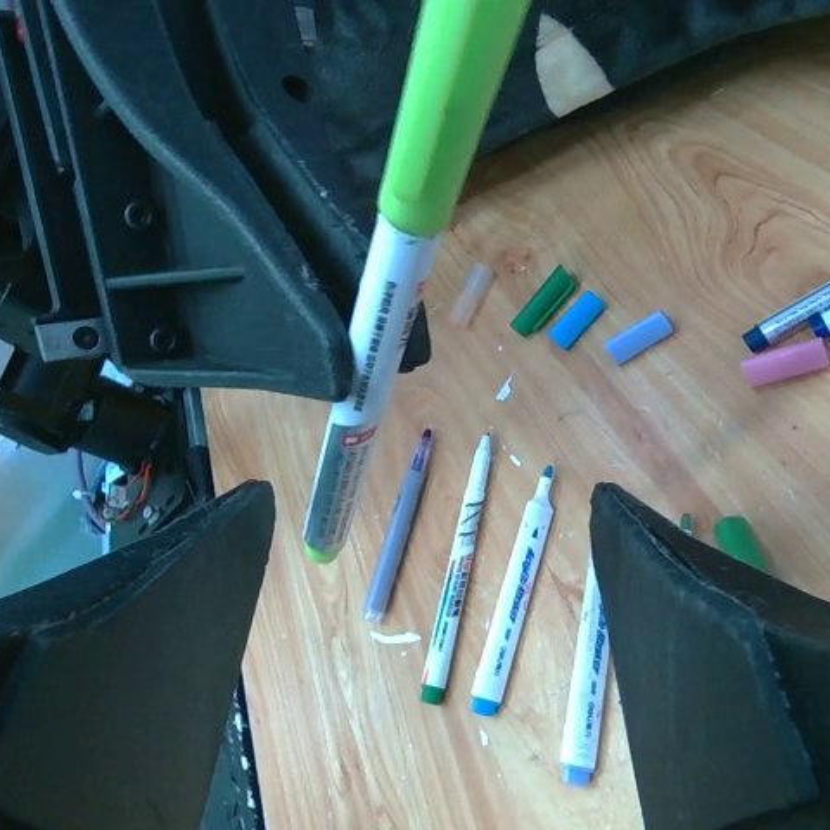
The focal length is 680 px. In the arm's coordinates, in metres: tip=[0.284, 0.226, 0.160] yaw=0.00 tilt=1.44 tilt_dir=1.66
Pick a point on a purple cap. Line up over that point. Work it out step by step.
Purple cap: at (638, 338)
Where the gripper would land: (429, 499)
Gap right in the picture ≈ 0.010 m
Gap up in the picture ≈ 0.127 m
Picture right, in the arm's axes = (cos(yaw), sin(yaw)) = (cos(0.00), sin(0.00)) = (1.000, 0.000)
Picture up, in the arm's axes = (-sin(yaw), cos(yaw)) = (0.000, 1.000)
Move = gap right · picture right + gap up · picture up = 0.010 · (1.000, 0.000) + 0.127 · (0.000, 1.000) = (0.010, 0.127) m
Target = tip + move = (0.284, 0.226) + (0.010, 0.127) = (0.294, 0.353) m
Length of the move = √(0.010² + 0.127²) = 0.127 m
Already lined up (within 0.02 m)? 0.127 ≥ 0.02, so no
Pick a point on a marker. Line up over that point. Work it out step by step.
Marker: at (510, 606)
Where the gripper would land: (429, 499)
Gap right in the picture ≈ -0.065 m (measured parallel to the ground, though from here the point appears right of the landing spot)
Gap up in the picture ≈ 0.018 m (measured parallel to the ground, though from here the point appears below the landing spot)
Picture right, in the arm's axes = (cos(yaw), sin(yaw)) = (cos(0.00), sin(0.00)) = (1.000, 0.000)
Picture up, in the arm's axes = (-sin(yaw), cos(yaw)) = (0.000, 1.000)
Move = gap right · picture right + gap up · picture up = -0.065 · (1.000, 0.000) + 0.018 · (0.000, 1.000) = (-0.065, 0.018) m
Target = tip + move = (0.284, 0.226) + (-0.065, 0.018) = (0.219, 0.244) m
Length of the move = √((-0.065)² + 0.018²) = 0.067 m
Already lined up (within 0.02 m)? 0.067 ≥ 0.02, so no
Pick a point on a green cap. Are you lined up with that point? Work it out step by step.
Green cap: at (561, 284)
Where the gripper would land: (429, 499)
Gap right in the picture ≈ -0.026 m (measured parallel to the ground, though from here the point appears right of the landing spot)
Gap up in the picture ≈ 0.177 m
Picture right, in the arm's axes = (cos(yaw), sin(yaw)) = (cos(0.00), sin(0.00)) = (1.000, 0.000)
Picture up, in the arm's axes = (-sin(yaw), cos(yaw)) = (0.000, 1.000)
Move = gap right · picture right + gap up · picture up = -0.026 · (1.000, 0.000) + 0.177 · (0.000, 1.000) = (-0.026, 0.177) m
Target = tip + move = (0.284, 0.226) + (-0.026, 0.177) = (0.258, 0.403) m
Length of the move = √((-0.026)² + 0.177²) = 0.179 m
Lined up (within 0.02 m)? 0.179 ≥ 0.02, so no
